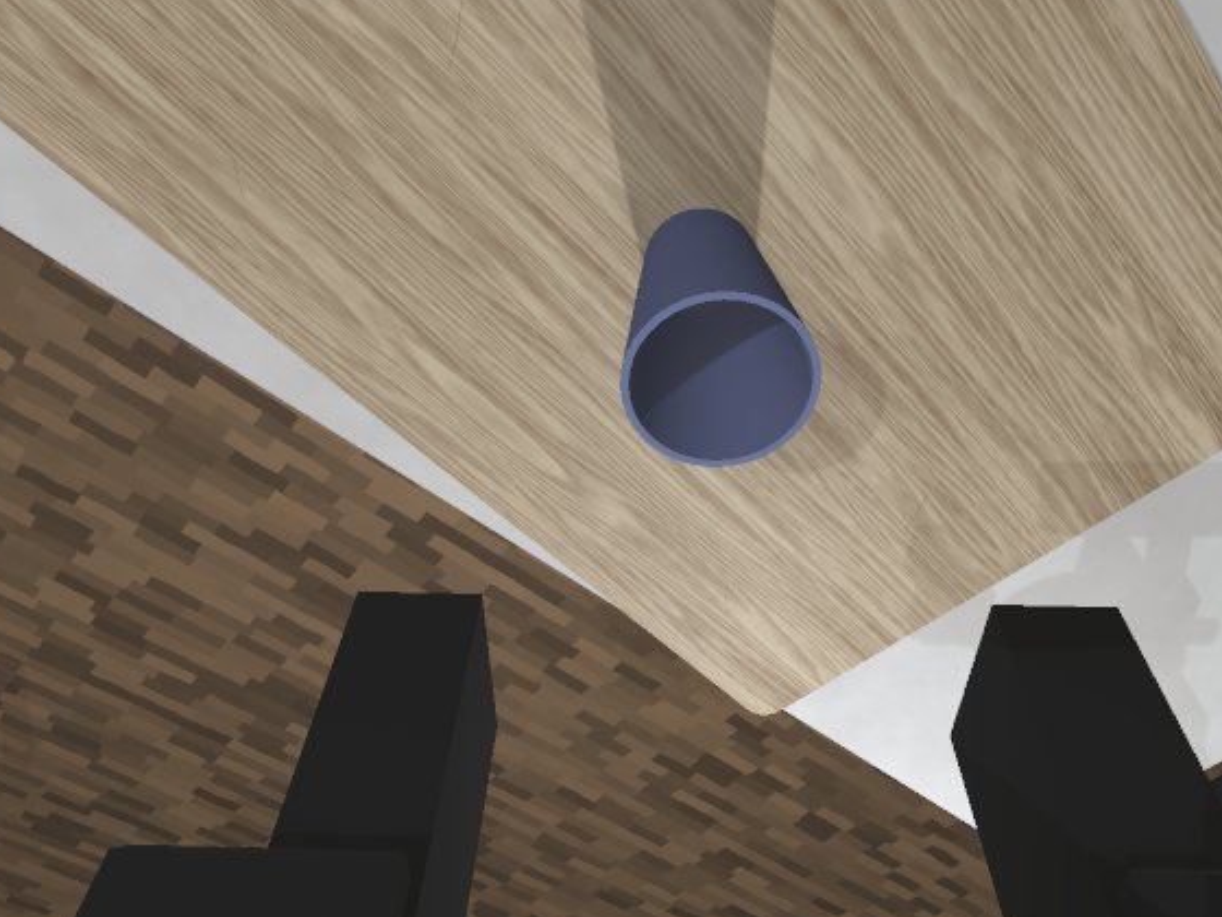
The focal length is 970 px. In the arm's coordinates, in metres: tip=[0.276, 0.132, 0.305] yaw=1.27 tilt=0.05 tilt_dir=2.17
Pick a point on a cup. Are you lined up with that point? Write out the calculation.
Cup: pixel (714, 352)
Where the gripper would land: (651, 48)
Error right in the image ≈ 0.028 m
Error up in the image ≈ -0.114 m
Image right, in the arm's axes = (cos(yaw), sin(yaw)) = (cos(1.27), sin(1.27)) = (0.296, 0.955)
Image up, in the arm's axes = (-sin(yaw), cos(yaw)) = (-0.955, 0.296)
Move = error right × image right + error up × image up = 0.028 × (0.296, 0.955) + (-0.114) × (-0.955, 0.296) = (0.117, -0.007) m
Goal = tip + move = (0.276, 0.132) + (0.117, -0.007) = (0.393, 0.125) m
Length of the move = √(0.117² + (-0.007)²) = 0.117 m
Lined up (within 0.02 m)? 0.117 ≥ 0.02, so no
